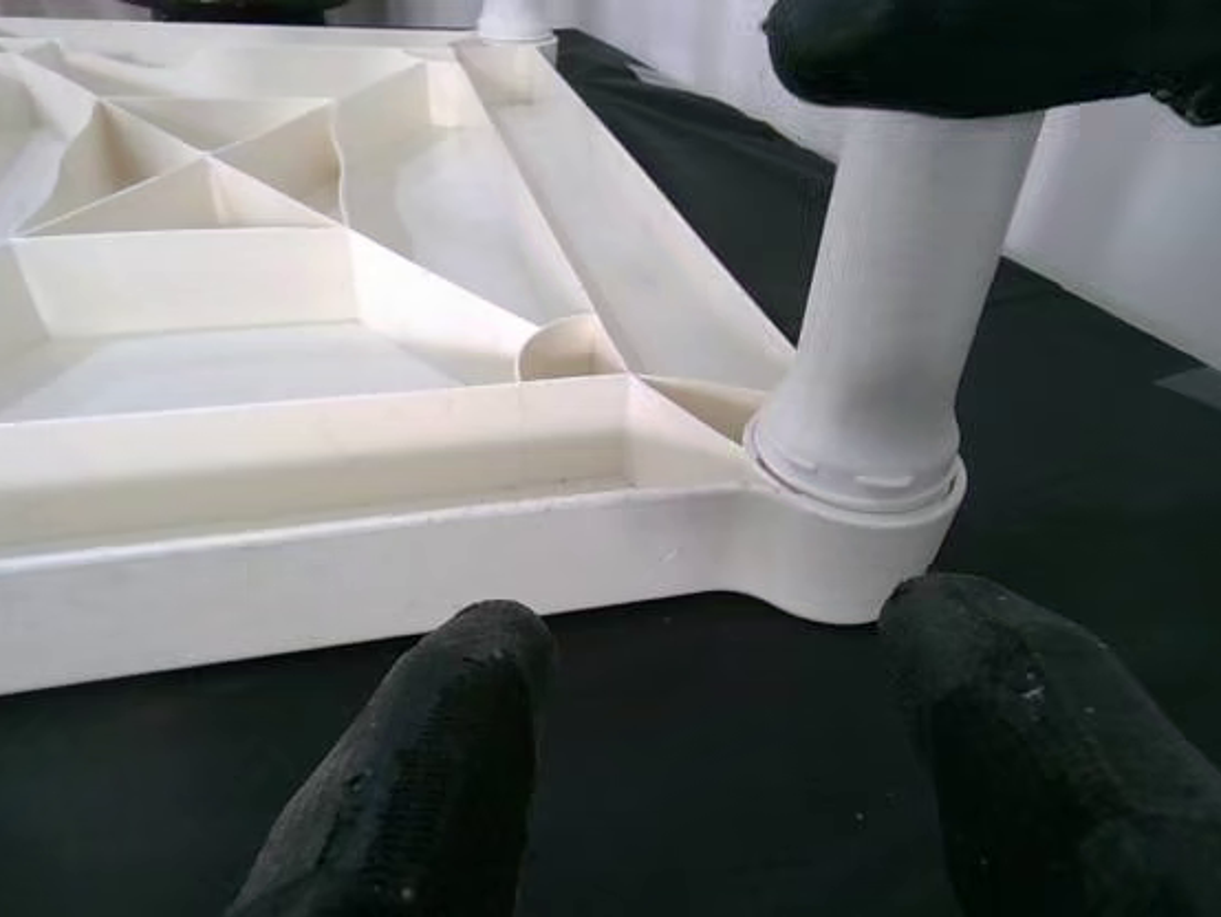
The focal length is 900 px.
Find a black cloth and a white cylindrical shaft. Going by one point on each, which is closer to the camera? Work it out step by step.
Black cloth: pixel (737, 893), depth ~ 16.5 cm
White cylindrical shaft: pixel (856, 430), depth ~ 20.3 cm
Depths: 16.5 < 20.3
Closer: black cloth
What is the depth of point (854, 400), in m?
0.200
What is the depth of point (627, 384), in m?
0.229
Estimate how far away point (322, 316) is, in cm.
29.9
